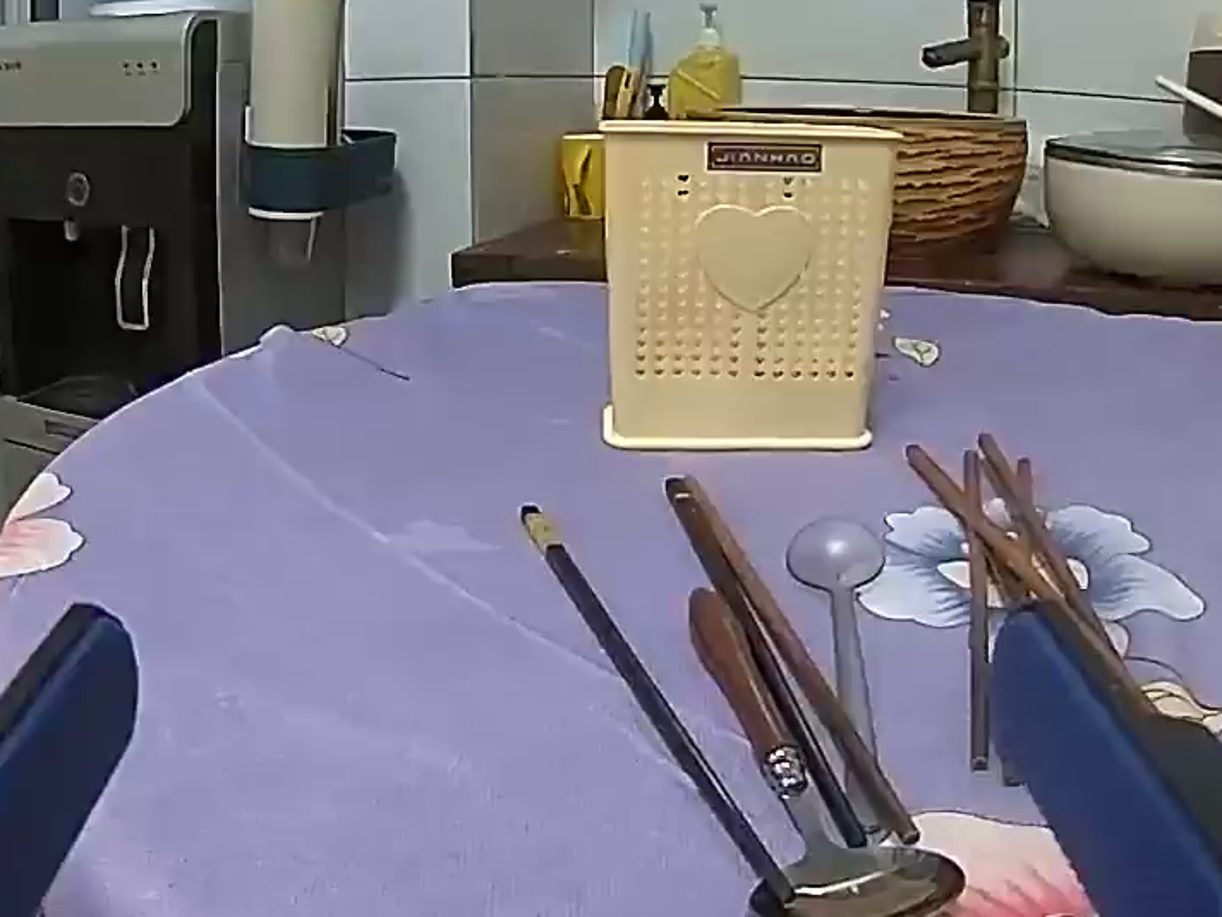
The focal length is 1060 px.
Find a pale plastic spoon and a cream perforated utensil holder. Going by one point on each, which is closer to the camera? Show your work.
Pale plastic spoon: pixel (838, 569), depth ≈ 37.5 cm
Cream perforated utensil holder: pixel (744, 285), depth ≈ 49.0 cm
Depths: 37.5 < 49.0
Closer: pale plastic spoon
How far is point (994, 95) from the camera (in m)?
1.236
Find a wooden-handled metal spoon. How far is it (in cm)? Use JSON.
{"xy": [860, 895], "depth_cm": 19.1}
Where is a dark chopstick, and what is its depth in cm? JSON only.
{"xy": [646, 689], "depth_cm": 29.7}
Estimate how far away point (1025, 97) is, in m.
1.294
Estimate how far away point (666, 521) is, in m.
0.426
